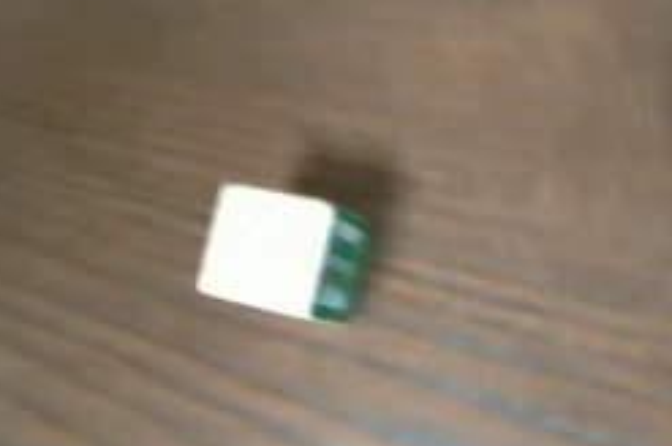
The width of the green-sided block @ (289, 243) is 3 centimeters.
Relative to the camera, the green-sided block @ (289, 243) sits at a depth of 22 centimeters.
